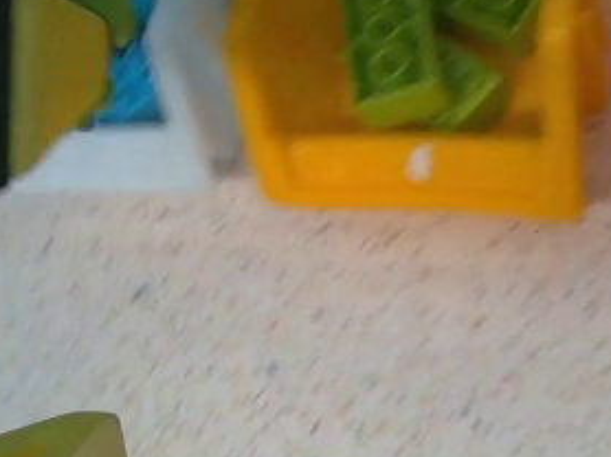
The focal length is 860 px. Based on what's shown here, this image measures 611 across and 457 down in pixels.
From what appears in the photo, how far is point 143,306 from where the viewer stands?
14.63 inches

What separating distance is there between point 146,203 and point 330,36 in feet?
0.38

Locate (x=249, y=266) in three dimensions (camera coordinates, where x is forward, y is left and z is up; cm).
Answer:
(35.5, 2.2, -1.5)

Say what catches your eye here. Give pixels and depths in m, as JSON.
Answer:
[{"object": "white-grey container", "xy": [110, 161], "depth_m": 0.357}]

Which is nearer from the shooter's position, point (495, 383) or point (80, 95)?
point (80, 95)

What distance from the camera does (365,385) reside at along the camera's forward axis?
31.6 centimetres

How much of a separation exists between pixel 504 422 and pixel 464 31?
150 mm

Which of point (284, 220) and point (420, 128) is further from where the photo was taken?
point (284, 220)

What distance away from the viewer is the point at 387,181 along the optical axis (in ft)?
0.98

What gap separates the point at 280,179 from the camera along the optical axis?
317mm

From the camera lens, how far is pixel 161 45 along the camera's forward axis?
0.32 metres

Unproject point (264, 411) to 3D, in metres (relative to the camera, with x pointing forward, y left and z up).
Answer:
(0.330, 0.014, -0.067)

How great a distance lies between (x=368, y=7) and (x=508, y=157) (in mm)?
85

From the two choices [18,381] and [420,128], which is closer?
[420,128]

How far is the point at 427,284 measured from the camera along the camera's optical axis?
31.8 cm

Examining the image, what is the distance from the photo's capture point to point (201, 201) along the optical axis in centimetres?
37.8

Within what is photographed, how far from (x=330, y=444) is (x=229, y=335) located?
6.2cm

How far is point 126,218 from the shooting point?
1.290 ft
